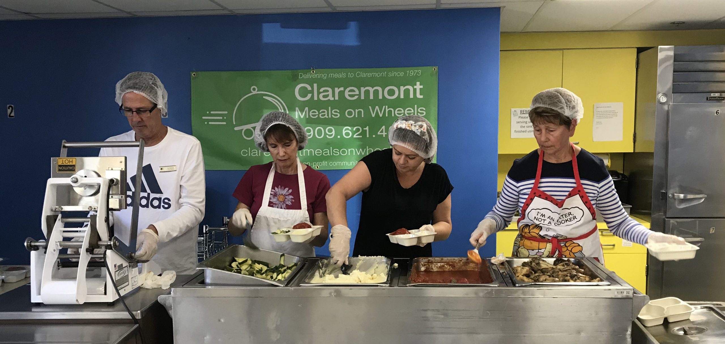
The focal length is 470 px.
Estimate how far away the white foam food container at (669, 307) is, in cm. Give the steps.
Edge pixels: (657, 299), (687, 318)
True size: about 13.8 cm
Size in the image = sqrt((687 - 657)^2 + (318 - 299)^2) = 36 px
Distance from the camera = focal length * true size / size in the image = 470 * 13.8 / 36 = 180.2 cm
